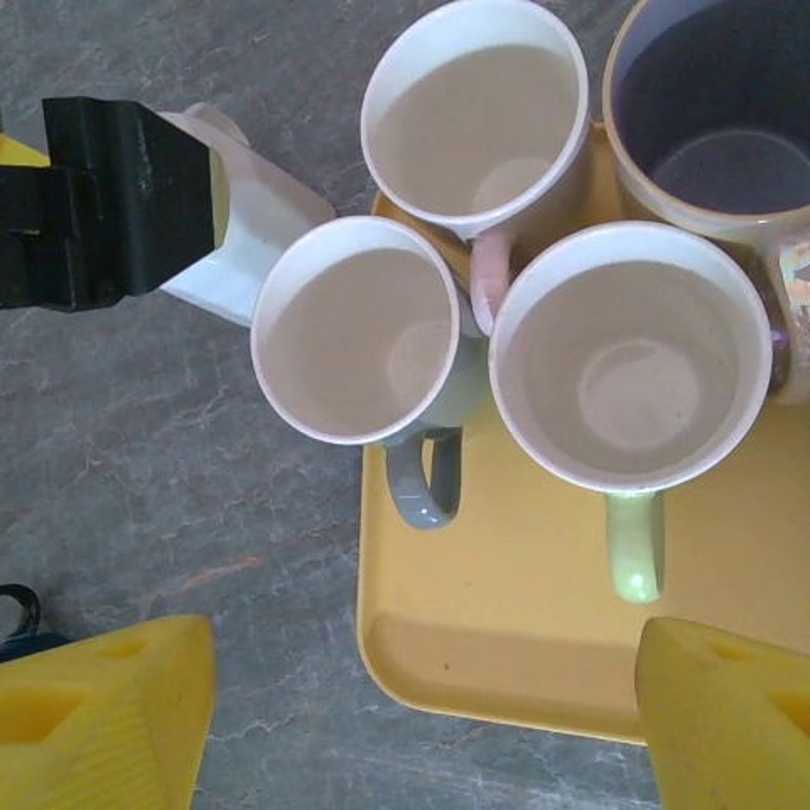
Carrying the white mug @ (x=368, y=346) to the tray @ (x=491, y=615) means a horizontal move to the right in the frame.
Vertical direction in the photo, the white mug to the tray @ (x=491, y=615): down.
